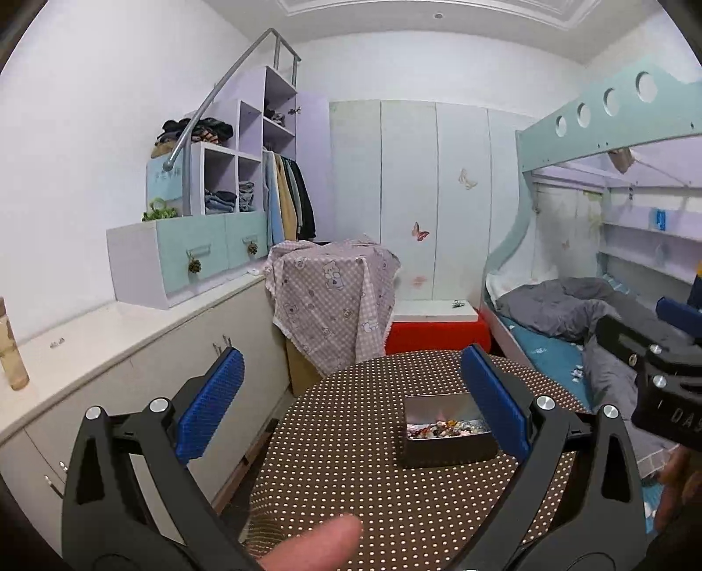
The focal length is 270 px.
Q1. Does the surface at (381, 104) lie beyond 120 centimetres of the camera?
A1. yes

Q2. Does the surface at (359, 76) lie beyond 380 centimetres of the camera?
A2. no

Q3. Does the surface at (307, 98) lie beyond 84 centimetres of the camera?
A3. yes

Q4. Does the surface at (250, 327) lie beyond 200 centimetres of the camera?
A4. no

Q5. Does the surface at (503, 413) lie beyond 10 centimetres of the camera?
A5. no

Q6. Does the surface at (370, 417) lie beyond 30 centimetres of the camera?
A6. yes

